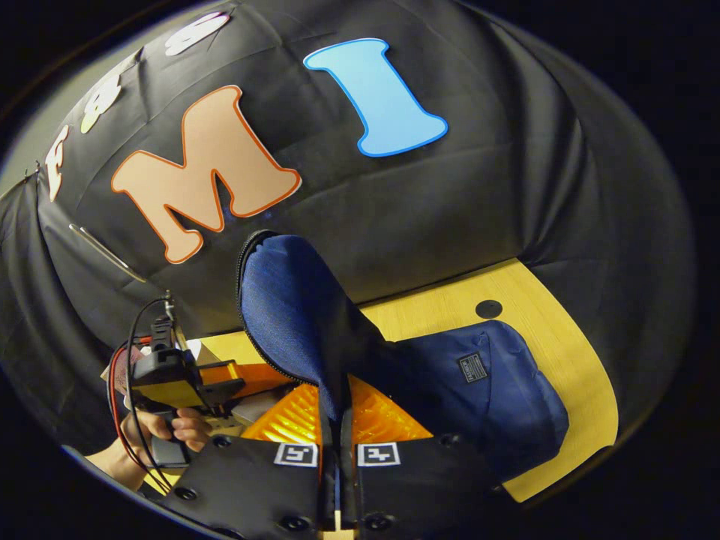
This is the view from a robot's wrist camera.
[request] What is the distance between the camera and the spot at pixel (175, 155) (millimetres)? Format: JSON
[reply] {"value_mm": 303}
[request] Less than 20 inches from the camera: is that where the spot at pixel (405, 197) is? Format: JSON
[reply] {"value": true}
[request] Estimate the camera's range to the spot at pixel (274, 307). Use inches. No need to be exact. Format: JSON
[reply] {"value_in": 4}
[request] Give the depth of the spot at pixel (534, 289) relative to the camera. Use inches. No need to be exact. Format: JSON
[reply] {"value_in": 16}
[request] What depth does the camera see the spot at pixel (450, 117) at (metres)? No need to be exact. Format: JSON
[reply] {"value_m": 0.31}
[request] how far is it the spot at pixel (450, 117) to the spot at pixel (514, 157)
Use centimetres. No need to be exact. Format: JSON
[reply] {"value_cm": 15}
